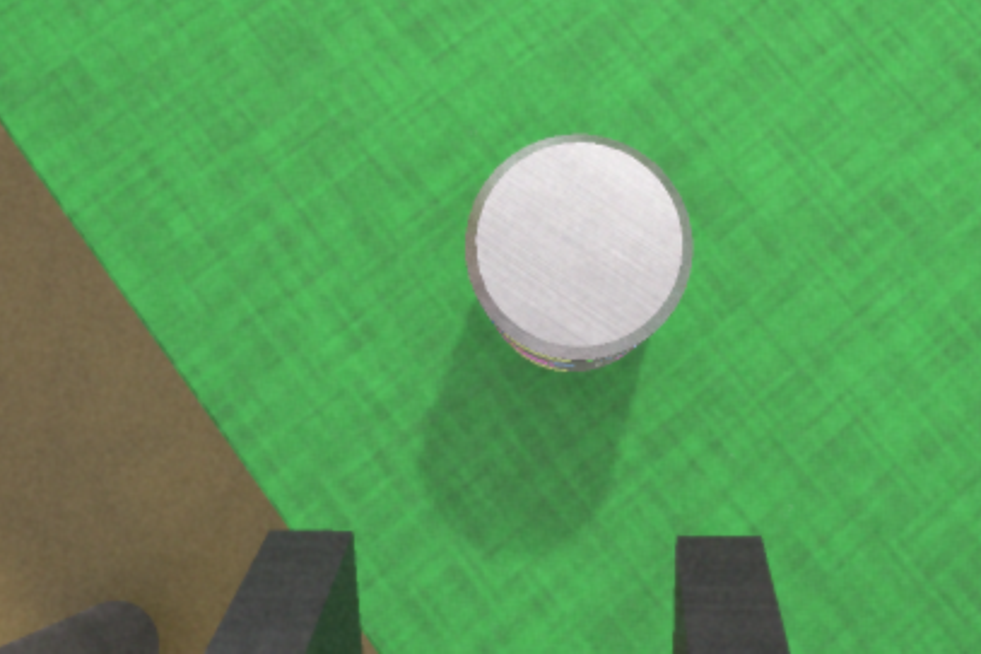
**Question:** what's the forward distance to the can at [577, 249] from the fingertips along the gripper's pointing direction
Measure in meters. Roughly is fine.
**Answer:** 0.20 m

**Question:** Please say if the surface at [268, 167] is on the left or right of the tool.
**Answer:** left

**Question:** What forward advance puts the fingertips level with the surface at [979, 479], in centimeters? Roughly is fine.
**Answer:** 27 cm

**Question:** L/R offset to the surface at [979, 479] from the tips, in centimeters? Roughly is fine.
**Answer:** 17 cm right

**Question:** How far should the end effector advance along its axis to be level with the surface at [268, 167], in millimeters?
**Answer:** 319 mm

